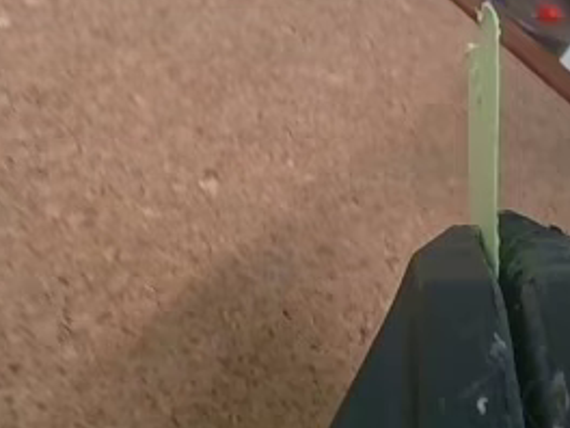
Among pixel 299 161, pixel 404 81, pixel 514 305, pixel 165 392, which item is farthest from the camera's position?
pixel 404 81

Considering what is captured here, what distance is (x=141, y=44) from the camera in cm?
20.9

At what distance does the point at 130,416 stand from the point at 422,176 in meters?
0.109

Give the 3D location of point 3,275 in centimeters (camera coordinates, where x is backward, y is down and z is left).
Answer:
(-14.8, 1.0, 4.6)

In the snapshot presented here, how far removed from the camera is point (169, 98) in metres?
0.200

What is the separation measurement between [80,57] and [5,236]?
58 millimetres

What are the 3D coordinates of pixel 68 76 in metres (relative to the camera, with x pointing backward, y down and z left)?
(-0.190, -0.030, 0.046)

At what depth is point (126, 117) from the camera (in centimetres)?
18.8

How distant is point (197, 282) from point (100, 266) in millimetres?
18

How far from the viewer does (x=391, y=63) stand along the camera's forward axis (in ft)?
0.840

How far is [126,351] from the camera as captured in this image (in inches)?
5.76

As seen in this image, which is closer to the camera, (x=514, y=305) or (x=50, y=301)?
(x=514, y=305)

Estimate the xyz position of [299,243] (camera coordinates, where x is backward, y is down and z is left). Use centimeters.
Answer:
(-18.2, 0.6, -0.3)

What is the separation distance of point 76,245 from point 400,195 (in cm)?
8.3

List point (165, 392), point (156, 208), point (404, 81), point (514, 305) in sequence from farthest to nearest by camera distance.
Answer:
point (404, 81) > point (156, 208) > point (165, 392) > point (514, 305)

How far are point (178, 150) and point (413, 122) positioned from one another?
0.256 ft

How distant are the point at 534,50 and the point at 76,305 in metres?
0.219

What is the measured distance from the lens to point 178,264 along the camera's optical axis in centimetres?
16.4

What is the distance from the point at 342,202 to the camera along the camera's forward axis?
0.650 feet

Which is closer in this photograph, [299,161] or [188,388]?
[188,388]

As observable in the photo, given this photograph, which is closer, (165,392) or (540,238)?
(540,238)

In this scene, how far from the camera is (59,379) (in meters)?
0.138

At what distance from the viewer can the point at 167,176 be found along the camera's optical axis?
180 mm
